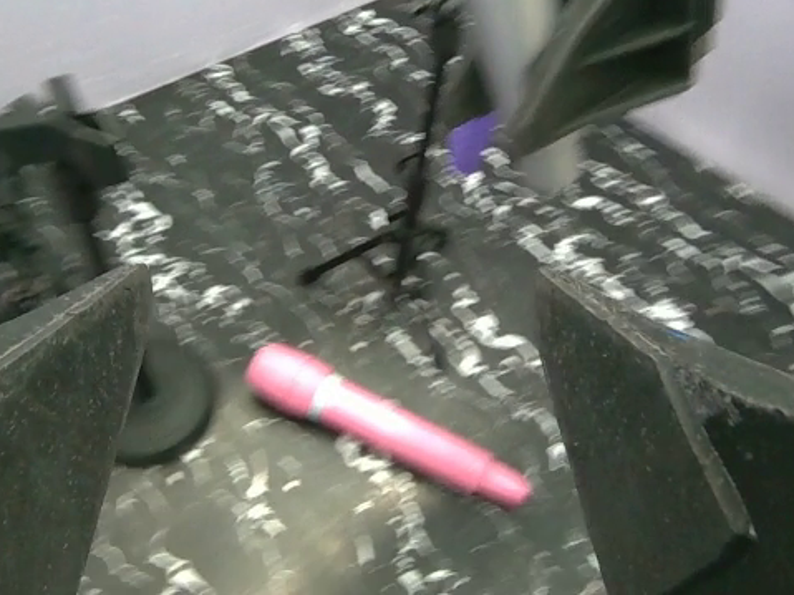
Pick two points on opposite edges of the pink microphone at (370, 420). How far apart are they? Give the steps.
Physical size ≈ 23.6 cm
Opposite edges: (253, 361), (525, 498)
Size in the image = sqrt((525 - 253)^2 + (498 - 361)^2) = 305 px
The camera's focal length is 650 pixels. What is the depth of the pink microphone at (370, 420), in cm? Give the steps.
Distance from the camera = focal length * physical size / size in the image = 650 * 23.6 / 305 = 50.3 cm
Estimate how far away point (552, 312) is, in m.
0.135
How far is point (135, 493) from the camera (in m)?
0.492
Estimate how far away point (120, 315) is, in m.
0.130
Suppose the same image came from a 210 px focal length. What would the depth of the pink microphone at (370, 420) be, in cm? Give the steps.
Distance from the camera = focal length * physical size / size in the image = 210 * 23.6 / 305 = 16.2 cm
